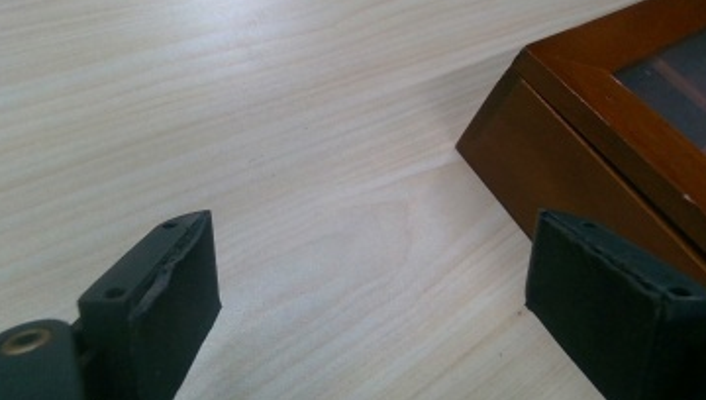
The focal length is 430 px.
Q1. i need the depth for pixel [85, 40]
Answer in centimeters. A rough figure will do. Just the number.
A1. 19

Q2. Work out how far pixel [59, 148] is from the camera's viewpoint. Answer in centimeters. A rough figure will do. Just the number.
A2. 16

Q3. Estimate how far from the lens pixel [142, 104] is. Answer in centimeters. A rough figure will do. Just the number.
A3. 18

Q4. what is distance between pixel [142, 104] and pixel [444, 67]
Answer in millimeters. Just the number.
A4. 154

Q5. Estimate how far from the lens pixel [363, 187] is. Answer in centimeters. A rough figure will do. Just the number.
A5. 19

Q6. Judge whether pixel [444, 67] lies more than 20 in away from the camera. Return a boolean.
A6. False

